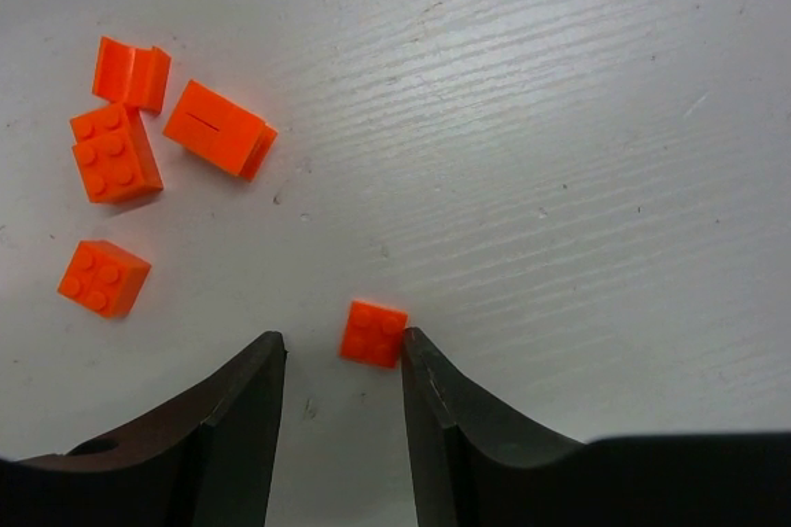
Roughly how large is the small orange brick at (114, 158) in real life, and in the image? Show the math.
True size: about 2.5 cm
Endpoints: (99, 110), (128, 200)
Size in pixels = sqrt((128 - 99)^2 + (200 - 110)^2) = 95 px
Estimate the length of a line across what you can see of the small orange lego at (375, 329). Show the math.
True size: about 1.7 cm
Endpoints: (367, 363), (381, 306)
Size in pixels = sqrt((381 - 367)^2 + (363 - 306)^2) = 59 px
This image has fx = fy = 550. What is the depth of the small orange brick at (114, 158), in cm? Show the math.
Distance from the camera = focal length * true size / size in pixels = 550 * 2.5 / 95 = 14.5 cm
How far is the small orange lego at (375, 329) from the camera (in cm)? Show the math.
Distance from the camera = focal length * true size / size in pixels = 550 * 1.7 / 59 = 15.8 cm
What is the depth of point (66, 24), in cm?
15.3
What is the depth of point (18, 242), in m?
0.158
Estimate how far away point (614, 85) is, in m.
0.146
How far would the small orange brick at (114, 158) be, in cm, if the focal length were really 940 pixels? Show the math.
Distance from the camera = focal length * true size / size in pixels = 940 * 2.5 / 95 = 24.7 cm
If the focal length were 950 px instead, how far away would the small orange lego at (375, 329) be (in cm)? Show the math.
Distance from the camera = focal length * true size / size in pixels = 950 * 1.7 / 59 = 27.4 cm
